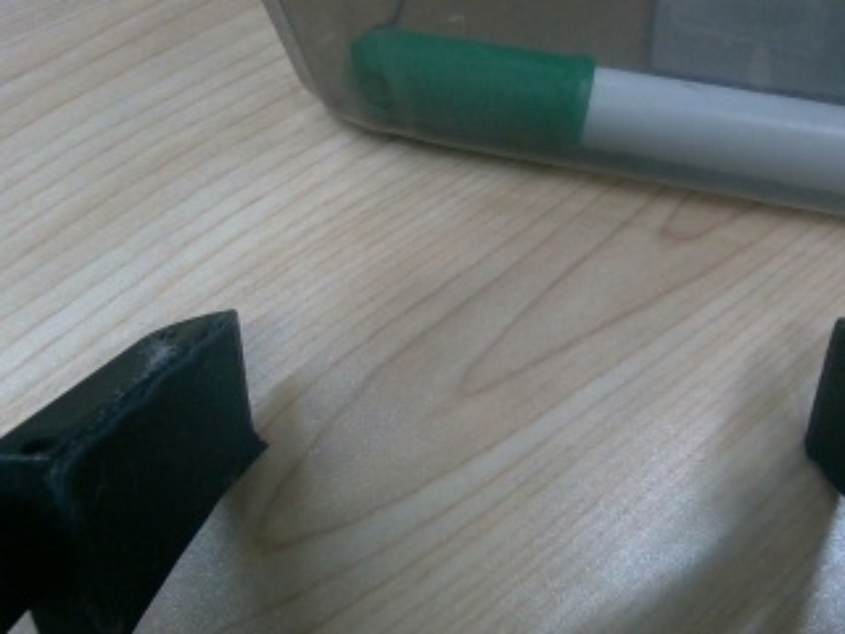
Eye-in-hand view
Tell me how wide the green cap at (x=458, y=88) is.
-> 0.018 m.
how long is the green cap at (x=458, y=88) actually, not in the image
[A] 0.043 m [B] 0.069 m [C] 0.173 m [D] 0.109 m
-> [A]
